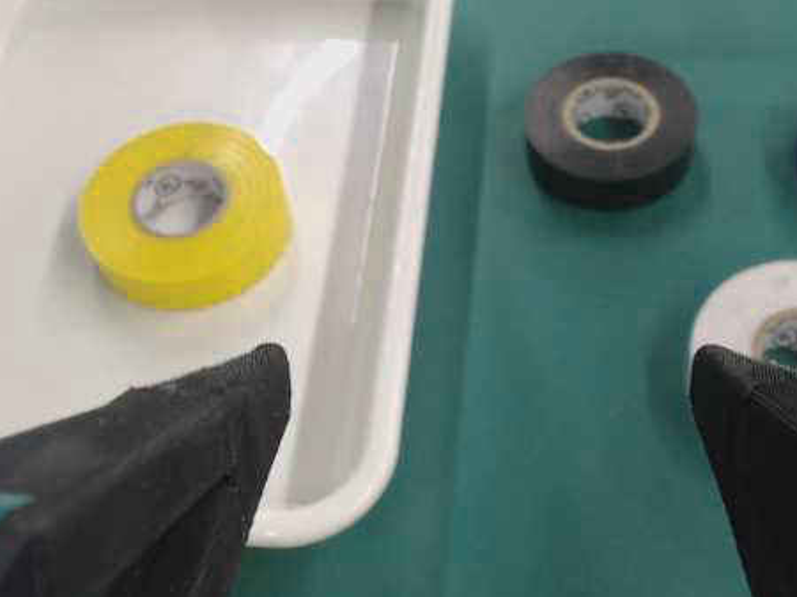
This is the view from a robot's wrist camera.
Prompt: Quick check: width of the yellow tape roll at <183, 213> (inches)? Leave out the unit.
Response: 2.9

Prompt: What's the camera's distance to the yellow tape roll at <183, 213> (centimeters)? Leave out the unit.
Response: 42.9

